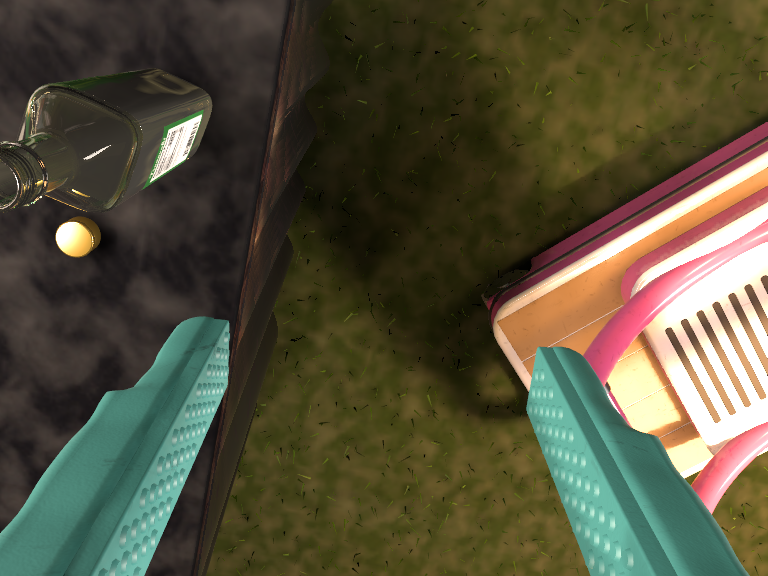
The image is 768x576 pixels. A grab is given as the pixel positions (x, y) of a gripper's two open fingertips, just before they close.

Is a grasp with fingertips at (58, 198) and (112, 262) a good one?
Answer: Yes

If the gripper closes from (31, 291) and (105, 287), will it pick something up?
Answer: No

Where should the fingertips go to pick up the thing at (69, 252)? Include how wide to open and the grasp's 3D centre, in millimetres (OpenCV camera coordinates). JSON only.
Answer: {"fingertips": [[61, 208], [102, 259]], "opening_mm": 53, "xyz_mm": [-256, -46, 612]}

